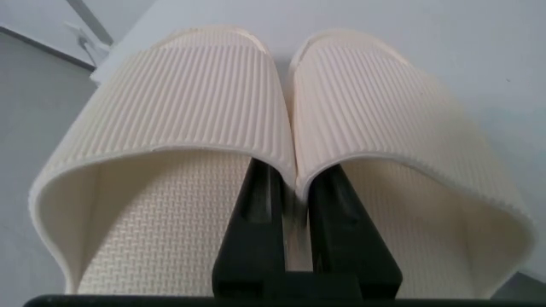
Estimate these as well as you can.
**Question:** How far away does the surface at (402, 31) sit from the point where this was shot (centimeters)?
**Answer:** 26.9

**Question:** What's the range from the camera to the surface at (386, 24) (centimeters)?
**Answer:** 27.5

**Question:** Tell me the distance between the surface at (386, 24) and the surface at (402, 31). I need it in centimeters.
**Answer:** 1.7

